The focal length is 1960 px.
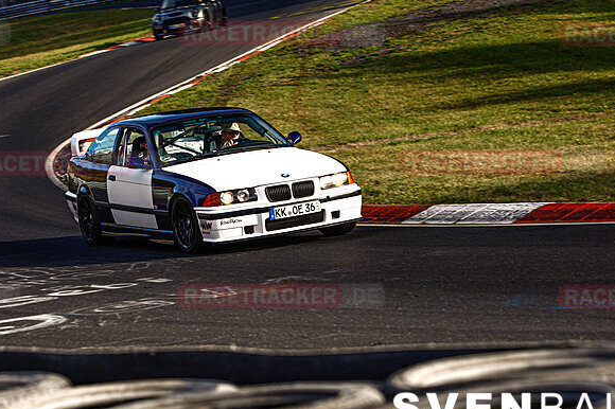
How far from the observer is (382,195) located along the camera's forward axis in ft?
81.8

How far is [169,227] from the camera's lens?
20.7 m

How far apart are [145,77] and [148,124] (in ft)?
97.4

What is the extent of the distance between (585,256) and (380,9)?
4315 centimetres

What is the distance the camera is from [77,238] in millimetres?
24860

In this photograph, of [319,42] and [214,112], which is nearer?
[214,112]

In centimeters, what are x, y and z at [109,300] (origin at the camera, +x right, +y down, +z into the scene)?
(-158, 77, 1561)

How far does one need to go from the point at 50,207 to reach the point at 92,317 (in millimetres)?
15419

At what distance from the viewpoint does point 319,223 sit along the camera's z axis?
783 inches

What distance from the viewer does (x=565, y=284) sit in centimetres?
1357

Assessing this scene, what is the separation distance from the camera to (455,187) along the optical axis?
24712 mm

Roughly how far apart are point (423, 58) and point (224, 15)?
21532 millimetres

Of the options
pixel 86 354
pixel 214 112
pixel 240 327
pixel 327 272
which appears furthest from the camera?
pixel 214 112

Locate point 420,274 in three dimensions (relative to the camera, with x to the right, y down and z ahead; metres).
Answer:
(0.88, 0.55, 15.30)

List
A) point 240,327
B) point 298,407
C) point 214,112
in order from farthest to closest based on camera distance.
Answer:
point 214,112 > point 240,327 > point 298,407

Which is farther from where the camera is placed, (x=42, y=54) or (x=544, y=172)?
(x=42, y=54)

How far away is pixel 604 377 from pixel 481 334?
368 centimetres

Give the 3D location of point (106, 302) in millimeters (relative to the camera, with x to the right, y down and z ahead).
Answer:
(-1584, 773, 15441)

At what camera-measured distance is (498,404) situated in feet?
22.7

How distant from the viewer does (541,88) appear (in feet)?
120

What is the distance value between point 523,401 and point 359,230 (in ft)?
47.0

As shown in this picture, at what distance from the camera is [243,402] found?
24.5 feet

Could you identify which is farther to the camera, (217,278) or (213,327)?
(217,278)
